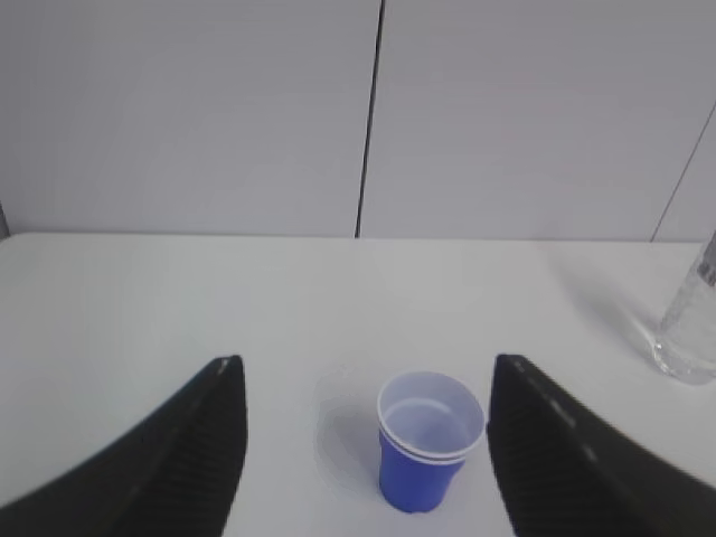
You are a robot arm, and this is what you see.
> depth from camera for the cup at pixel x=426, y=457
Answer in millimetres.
roughly 337 millimetres
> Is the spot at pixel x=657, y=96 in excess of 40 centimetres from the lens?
yes
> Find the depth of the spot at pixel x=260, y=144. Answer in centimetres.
roughly 60.3 centimetres
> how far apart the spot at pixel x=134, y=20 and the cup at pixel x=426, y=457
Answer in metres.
roughly 0.463 metres
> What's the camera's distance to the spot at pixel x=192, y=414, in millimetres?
roughly 91 millimetres
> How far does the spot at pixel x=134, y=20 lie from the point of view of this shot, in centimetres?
roughly 52.2 centimetres
